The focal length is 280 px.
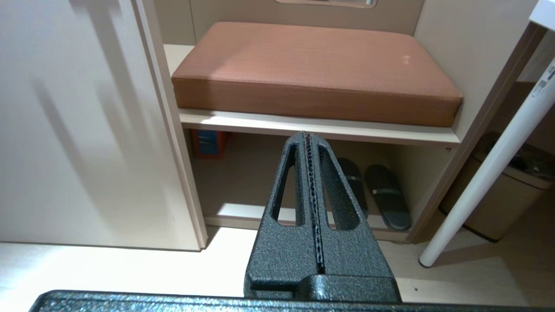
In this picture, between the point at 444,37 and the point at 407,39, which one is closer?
the point at 444,37

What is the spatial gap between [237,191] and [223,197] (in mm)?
52

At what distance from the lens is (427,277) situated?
33.58 inches

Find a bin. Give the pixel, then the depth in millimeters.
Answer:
[503,203], 861 millimeters

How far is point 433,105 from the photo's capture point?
2.168 feet

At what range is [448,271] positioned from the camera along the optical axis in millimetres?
870

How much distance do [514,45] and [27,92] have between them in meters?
0.927

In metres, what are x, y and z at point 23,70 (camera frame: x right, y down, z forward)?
(-0.469, -0.157, 0.510)

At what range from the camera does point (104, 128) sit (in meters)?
0.590

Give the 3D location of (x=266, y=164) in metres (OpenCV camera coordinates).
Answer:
(-0.050, 0.032, 1.102)

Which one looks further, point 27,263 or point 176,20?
point 176,20

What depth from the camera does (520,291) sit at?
84.2 centimetres

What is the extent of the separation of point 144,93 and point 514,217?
3.571 ft

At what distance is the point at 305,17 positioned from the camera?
98.4 centimetres

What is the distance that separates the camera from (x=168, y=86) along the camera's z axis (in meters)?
0.556

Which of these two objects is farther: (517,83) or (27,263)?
(27,263)

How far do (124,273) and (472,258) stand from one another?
1.093 meters

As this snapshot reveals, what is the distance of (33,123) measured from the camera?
1.919 feet
